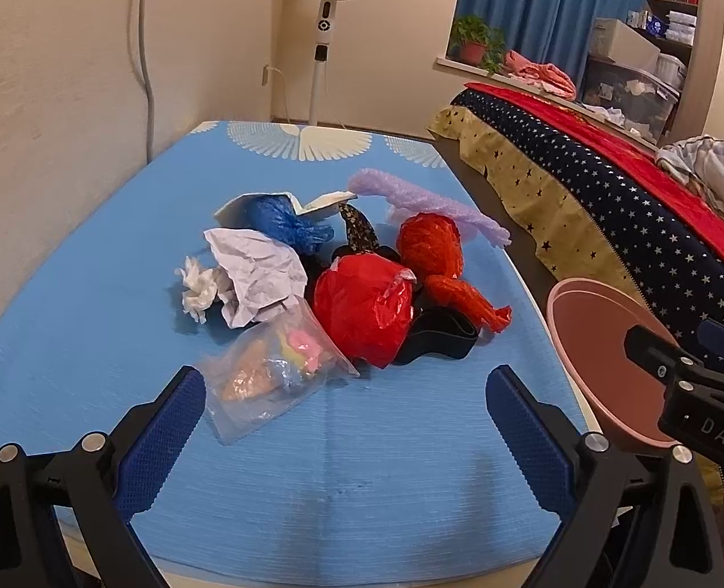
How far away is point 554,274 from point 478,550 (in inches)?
22.28

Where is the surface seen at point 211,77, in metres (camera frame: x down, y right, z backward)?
(-0.455, -0.317, -0.597)

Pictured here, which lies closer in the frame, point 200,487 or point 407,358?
point 200,487

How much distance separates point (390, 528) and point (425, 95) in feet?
5.812

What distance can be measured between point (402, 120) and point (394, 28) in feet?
1.554

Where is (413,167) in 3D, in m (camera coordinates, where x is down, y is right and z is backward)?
(-0.207, 0.086, -0.551)

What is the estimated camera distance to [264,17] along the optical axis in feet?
2.985

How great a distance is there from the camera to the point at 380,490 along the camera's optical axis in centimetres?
17.6

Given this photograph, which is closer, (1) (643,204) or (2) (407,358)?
(2) (407,358)

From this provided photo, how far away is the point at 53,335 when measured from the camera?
19.1cm

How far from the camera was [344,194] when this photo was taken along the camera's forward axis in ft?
0.948

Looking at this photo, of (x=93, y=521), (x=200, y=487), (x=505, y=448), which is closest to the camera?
(x=93, y=521)

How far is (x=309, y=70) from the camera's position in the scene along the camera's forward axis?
1378 millimetres

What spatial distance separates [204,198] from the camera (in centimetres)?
37.3

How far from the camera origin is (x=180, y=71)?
1.448 feet

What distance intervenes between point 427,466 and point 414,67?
1.710 meters

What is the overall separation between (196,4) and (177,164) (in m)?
0.312

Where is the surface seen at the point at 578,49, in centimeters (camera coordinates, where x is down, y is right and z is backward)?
(-174.4, 163.1, -175.8)

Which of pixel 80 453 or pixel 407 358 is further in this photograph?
pixel 407 358

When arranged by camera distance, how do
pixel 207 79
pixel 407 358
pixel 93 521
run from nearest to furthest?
pixel 93 521
pixel 407 358
pixel 207 79

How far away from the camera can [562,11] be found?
158.1 cm

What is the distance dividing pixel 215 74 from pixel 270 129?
0.758 ft

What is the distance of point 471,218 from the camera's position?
0.290 m
